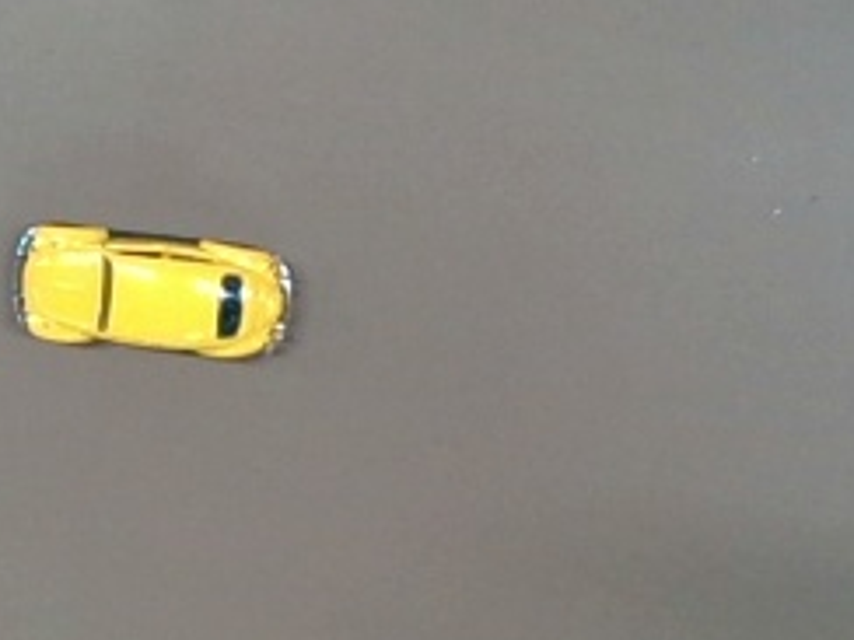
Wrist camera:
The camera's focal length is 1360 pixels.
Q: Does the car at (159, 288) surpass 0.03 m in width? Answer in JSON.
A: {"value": true}
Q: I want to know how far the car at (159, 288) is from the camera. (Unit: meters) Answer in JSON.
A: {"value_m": 0.532}
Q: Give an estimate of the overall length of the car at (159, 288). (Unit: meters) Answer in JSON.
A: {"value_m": 0.108}
